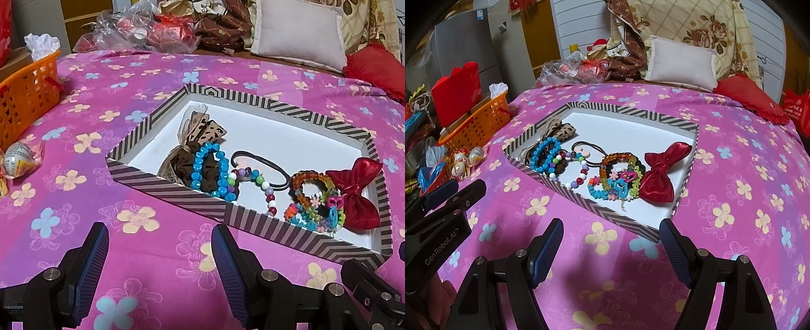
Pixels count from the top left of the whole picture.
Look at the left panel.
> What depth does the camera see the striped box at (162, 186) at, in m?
~0.242 m
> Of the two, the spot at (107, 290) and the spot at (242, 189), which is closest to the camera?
the spot at (107, 290)
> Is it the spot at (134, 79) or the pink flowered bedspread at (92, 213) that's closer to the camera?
the pink flowered bedspread at (92, 213)
